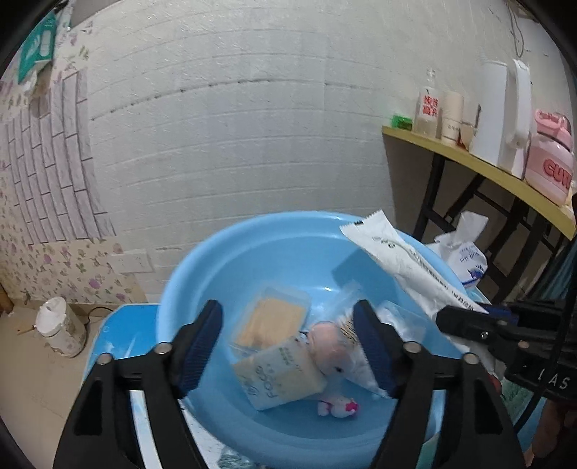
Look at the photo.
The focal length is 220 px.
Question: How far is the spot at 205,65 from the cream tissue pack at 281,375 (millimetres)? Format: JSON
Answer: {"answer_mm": 625}

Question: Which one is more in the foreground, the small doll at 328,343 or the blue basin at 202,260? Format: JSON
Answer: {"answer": "small doll"}

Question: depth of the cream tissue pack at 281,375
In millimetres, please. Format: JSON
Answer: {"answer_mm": 139}

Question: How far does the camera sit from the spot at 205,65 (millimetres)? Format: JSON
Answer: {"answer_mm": 389}

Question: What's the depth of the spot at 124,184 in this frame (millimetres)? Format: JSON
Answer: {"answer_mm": 513}

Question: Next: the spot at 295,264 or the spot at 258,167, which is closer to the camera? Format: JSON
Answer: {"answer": "spot at 295,264"}

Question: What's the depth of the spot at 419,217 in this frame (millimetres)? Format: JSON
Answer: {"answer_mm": 652}

